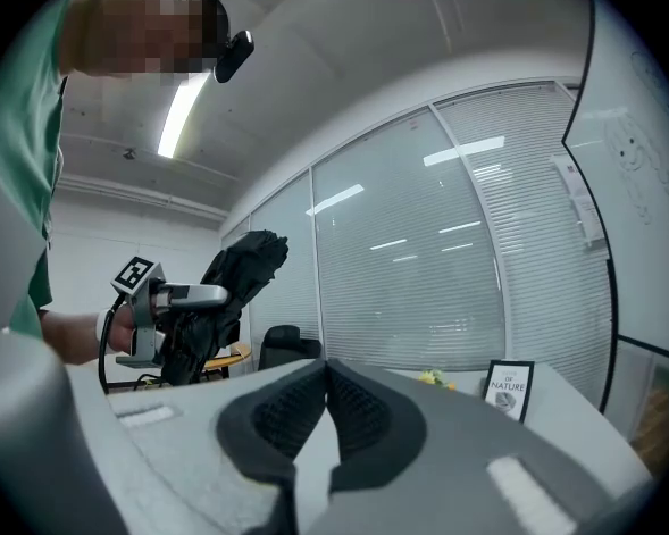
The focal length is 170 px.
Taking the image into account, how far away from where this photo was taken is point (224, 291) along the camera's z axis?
0.21 metres

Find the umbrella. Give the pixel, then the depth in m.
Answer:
(230, 281), 0.232 m

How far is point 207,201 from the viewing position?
8.738 ft

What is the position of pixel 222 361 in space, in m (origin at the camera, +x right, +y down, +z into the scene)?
(-0.898, 0.752, 1.102)

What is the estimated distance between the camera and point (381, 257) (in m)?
1.02

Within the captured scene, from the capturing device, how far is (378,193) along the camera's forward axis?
3.528 ft

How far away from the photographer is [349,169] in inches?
48.88

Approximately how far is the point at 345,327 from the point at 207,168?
9.740 feet

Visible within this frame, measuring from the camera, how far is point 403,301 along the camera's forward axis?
0.91m

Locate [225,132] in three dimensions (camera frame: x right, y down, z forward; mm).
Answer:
(-1686, -2156, 2011)

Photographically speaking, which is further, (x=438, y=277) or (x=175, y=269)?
(x=175, y=269)

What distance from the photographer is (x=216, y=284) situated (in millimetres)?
227

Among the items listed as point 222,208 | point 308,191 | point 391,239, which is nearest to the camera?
point 391,239

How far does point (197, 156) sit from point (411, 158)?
11.259 ft

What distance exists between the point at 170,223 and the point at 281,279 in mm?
2571

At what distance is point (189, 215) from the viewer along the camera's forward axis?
2491mm

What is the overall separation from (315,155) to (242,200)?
4.950ft

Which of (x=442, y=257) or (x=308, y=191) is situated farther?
(x=308, y=191)
